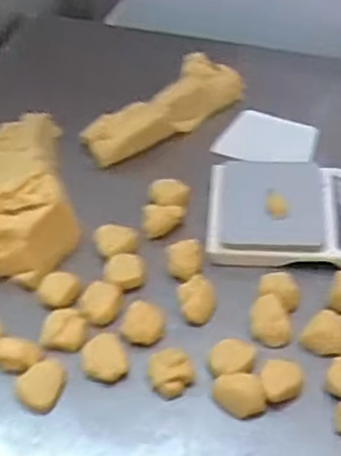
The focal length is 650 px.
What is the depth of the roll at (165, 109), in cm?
92.2
